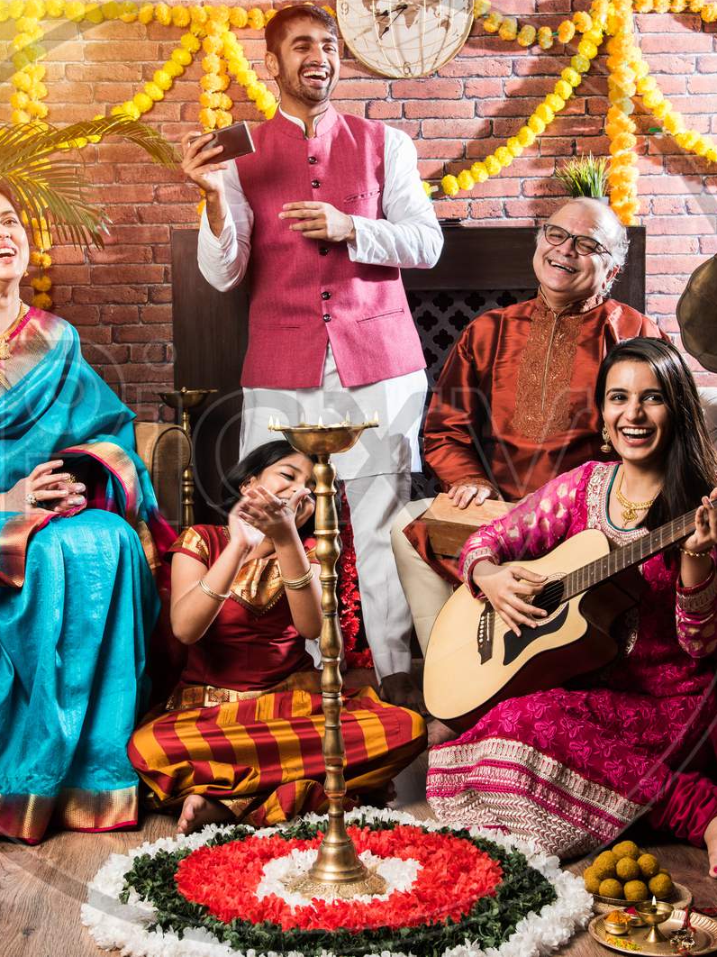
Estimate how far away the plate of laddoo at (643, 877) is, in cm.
189.9
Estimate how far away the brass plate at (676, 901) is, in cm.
191.2
